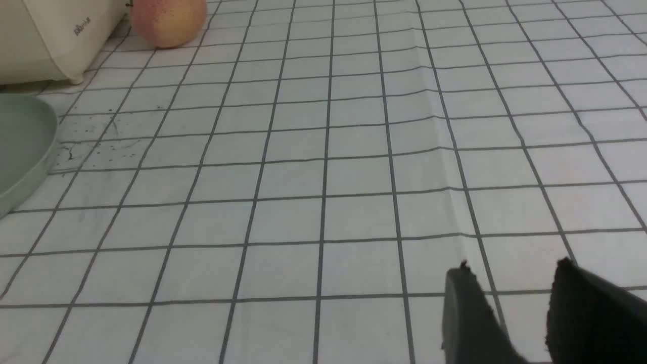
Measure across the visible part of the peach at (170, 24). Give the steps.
Actual span ~ 7.1 cm
Edges: (132, 24), (203, 24)
Span in the image = 203 - 132 = 71 px
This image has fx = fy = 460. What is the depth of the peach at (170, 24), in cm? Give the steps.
Distance from the camera = focal length * actual span / span in the image = 460 * 7.1 / 71 = 46.0 cm
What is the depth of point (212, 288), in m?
0.267
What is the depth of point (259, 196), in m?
0.317
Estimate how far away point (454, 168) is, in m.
0.308
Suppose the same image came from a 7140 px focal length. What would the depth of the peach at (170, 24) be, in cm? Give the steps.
Distance from the camera = focal length * actual span / span in the image = 7140 * 7.1 / 71 = 714.0 cm
